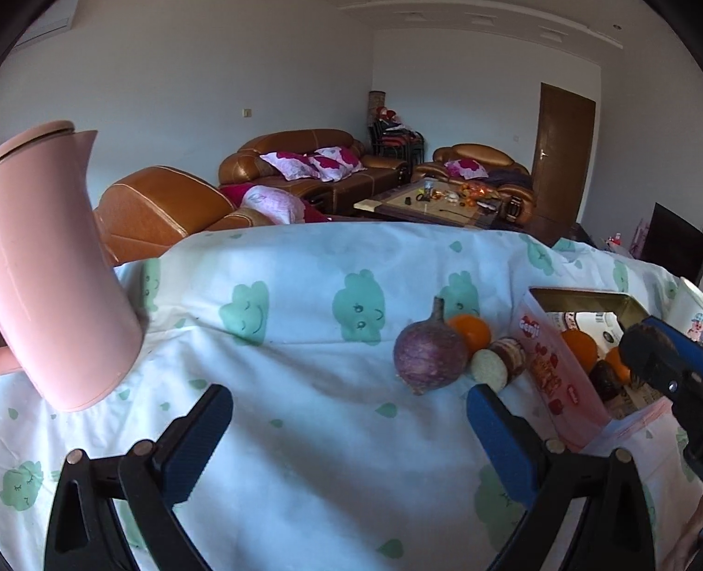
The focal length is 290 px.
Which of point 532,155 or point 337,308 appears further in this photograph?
point 532,155

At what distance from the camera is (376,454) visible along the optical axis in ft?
0.469

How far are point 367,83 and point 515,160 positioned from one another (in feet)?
8.341

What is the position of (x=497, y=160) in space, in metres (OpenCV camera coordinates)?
(1.968, -1.742, 3.227)

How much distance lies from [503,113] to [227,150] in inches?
145.06

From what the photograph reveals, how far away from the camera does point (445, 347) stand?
16.8 cm

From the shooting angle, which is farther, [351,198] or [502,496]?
[351,198]

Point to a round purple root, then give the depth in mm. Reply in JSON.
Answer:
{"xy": [429, 355], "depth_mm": 166}

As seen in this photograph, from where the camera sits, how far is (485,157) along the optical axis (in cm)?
328.8

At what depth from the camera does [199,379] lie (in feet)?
0.575

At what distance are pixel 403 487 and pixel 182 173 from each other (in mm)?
1253

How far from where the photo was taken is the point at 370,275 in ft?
0.789

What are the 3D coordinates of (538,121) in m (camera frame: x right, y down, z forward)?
(2.703, -2.448, 2.938)

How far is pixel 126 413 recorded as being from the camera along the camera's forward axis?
14.5 centimetres

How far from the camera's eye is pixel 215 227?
0.905 m

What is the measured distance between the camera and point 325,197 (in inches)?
84.63

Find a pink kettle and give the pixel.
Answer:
(47, 267)

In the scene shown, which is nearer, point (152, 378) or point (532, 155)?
point (152, 378)
